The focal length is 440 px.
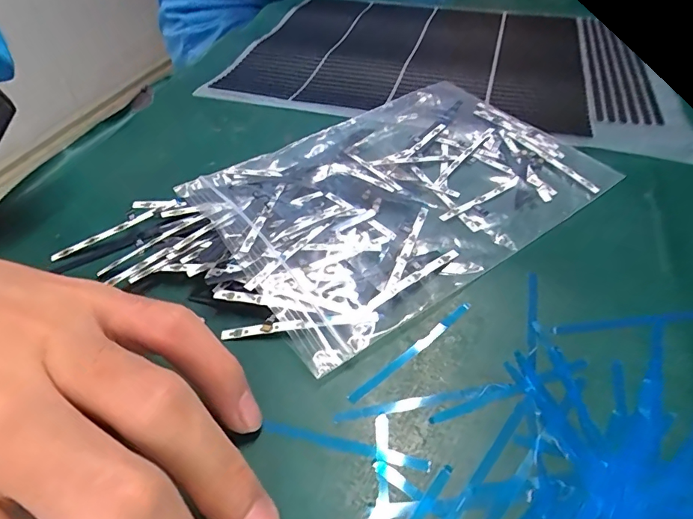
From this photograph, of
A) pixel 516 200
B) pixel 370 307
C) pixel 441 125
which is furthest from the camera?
pixel 441 125

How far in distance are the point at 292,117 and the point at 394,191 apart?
0.331 ft

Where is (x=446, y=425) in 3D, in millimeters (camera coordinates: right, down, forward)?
(32, 54, 142)

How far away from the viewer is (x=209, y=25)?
660 mm

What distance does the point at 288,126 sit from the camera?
0.271 meters

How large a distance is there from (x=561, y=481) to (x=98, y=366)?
0.433ft

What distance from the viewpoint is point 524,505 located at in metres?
0.127

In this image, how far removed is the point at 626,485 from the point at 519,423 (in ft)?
0.105

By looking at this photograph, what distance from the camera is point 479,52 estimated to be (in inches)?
14.82

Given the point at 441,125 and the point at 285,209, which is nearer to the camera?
the point at 285,209

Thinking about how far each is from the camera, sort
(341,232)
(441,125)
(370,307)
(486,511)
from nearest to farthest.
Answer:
1. (486,511)
2. (370,307)
3. (341,232)
4. (441,125)

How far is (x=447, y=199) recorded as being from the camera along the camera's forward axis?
8.70 inches

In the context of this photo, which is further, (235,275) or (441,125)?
(441,125)

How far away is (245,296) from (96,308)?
53 mm

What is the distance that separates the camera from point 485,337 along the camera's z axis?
0.544 feet

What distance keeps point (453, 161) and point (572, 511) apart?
173 mm

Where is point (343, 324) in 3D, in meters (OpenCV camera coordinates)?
(-0.001, 0.024, 0.166)

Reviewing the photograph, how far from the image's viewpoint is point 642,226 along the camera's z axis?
0.681 ft

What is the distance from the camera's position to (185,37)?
700 mm

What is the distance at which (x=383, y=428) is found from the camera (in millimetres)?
143

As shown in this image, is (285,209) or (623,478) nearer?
(623,478)

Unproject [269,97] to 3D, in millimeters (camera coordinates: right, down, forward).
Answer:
(-51, -108, 294)
